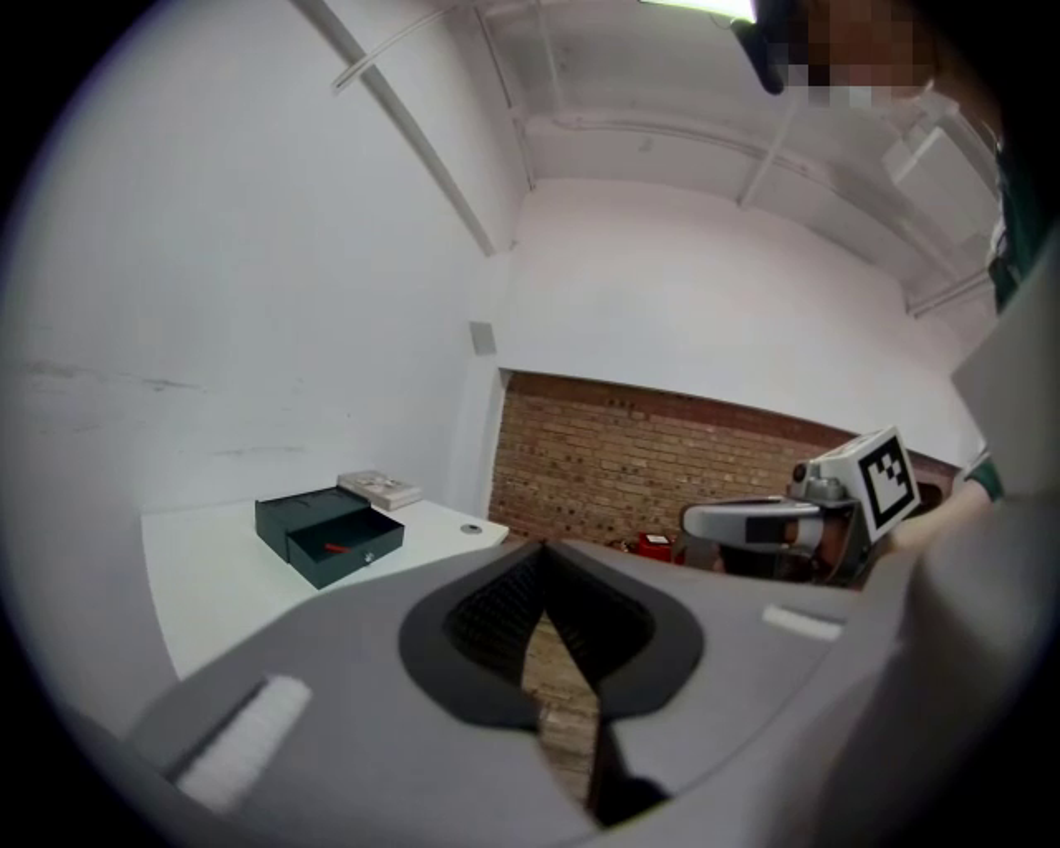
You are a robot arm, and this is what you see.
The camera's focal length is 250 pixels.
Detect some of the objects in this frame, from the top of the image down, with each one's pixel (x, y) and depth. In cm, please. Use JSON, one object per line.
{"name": "white book", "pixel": [385, 492], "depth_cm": 72.1}
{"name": "red box", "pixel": [656, 552], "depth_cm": 119.8}

